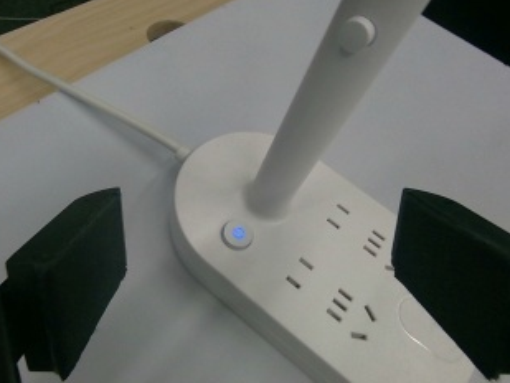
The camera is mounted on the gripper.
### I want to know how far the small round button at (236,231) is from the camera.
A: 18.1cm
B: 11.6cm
A: 18.1cm

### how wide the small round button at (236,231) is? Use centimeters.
1.5cm.

